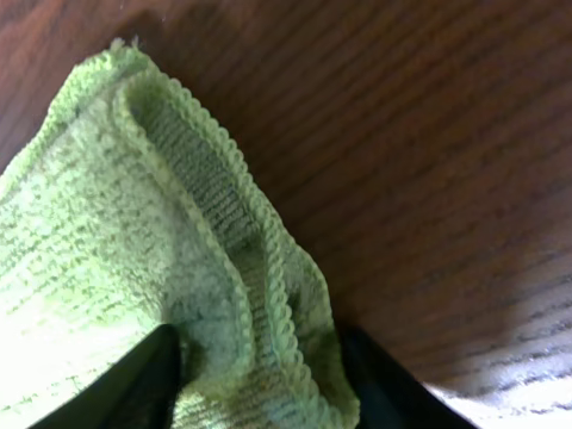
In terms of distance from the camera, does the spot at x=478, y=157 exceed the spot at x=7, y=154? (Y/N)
N.
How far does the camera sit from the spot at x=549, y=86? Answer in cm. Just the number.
6.8
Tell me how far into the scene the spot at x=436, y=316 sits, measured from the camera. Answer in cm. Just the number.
8.7
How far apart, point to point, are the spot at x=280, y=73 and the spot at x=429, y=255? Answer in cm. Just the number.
5.0
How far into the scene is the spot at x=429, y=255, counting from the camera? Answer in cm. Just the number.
8.4
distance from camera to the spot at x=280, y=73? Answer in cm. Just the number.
8.3
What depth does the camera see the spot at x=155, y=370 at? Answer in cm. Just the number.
7.2
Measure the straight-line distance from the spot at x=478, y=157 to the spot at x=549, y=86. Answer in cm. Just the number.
1.6
